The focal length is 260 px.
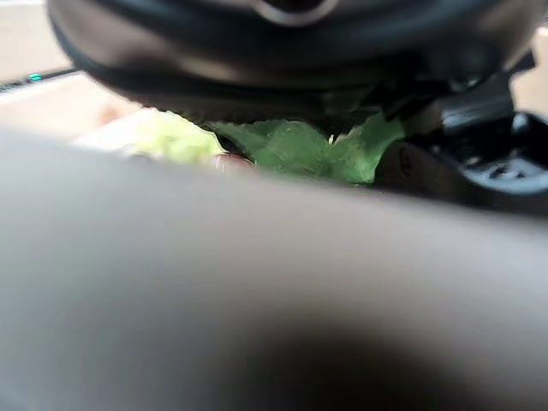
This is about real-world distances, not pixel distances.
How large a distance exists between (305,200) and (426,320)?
0.152 ft

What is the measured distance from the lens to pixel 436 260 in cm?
7.0

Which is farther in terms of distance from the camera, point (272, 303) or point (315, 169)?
point (315, 169)

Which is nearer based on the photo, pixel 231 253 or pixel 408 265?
pixel 408 265

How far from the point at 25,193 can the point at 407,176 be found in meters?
0.097

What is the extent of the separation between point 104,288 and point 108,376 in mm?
15

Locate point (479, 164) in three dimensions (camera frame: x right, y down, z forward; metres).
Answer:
(0.041, -0.011, 0.056)

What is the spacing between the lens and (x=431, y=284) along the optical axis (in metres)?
0.062

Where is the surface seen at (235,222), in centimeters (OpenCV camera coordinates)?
(-1.4, 0.2, 7.0)

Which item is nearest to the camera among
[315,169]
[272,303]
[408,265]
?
[408,265]

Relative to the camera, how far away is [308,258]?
0.228ft

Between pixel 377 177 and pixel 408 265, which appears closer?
pixel 408 265

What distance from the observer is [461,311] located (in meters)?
0.065

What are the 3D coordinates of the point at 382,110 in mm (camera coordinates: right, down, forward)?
(23, -25, 63)

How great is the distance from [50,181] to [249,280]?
2.12 inches

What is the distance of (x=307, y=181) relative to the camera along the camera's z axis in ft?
0.284

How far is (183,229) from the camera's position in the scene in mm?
67

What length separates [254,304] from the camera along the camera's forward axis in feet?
0.216

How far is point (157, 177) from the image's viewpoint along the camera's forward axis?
0.060 meters

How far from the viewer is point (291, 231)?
0.071 metres

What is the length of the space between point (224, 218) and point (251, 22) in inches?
1.73

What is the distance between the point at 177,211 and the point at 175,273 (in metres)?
0.015

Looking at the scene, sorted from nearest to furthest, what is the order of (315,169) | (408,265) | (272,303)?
(408,265), (272,303), (315,169)
